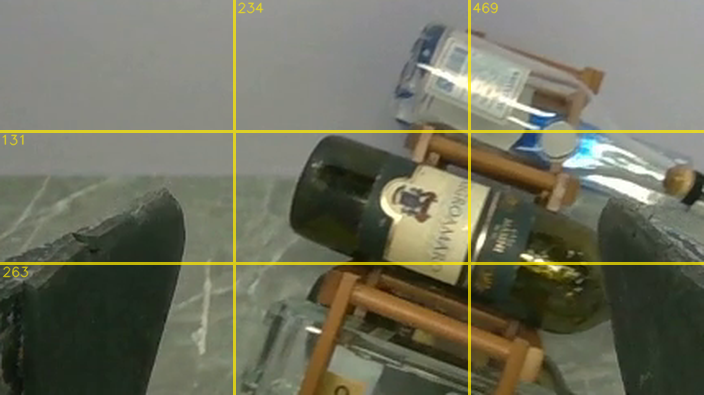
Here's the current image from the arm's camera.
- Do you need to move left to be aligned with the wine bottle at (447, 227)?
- nope
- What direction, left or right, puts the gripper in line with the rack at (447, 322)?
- right
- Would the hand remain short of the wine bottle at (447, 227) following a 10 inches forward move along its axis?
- nope
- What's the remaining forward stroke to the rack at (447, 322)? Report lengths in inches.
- approx. 3.4 inches
